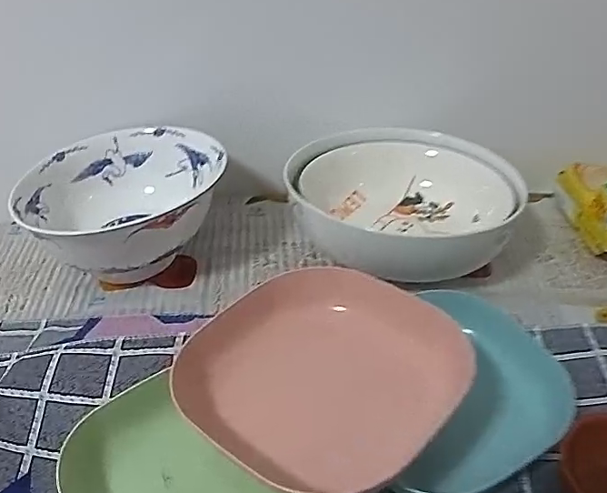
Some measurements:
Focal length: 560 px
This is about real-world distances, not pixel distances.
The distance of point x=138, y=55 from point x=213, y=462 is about 372 mm.
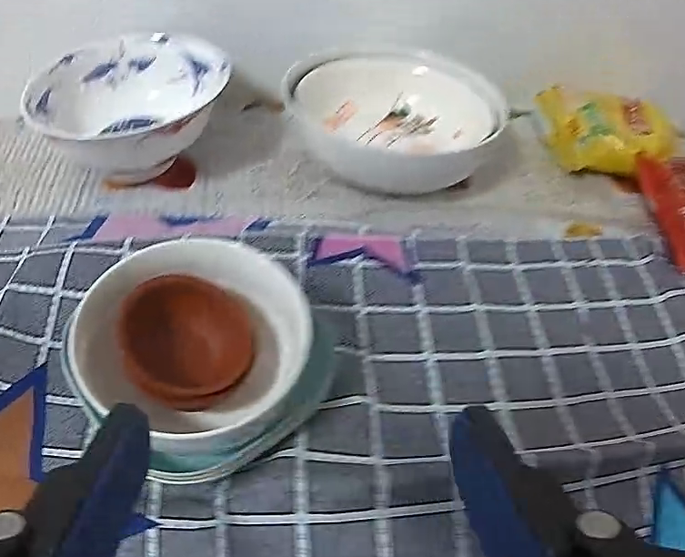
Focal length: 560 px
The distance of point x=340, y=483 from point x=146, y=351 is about 124 mm.
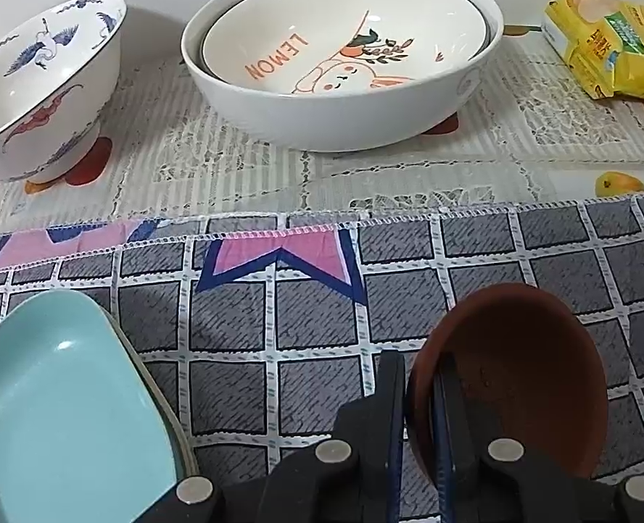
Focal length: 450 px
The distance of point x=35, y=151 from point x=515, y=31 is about 390 mm.
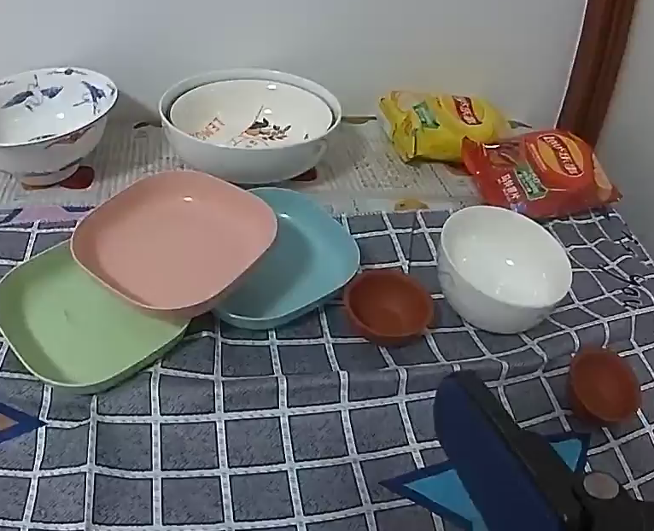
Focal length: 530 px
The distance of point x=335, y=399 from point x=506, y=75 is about 585 mm.
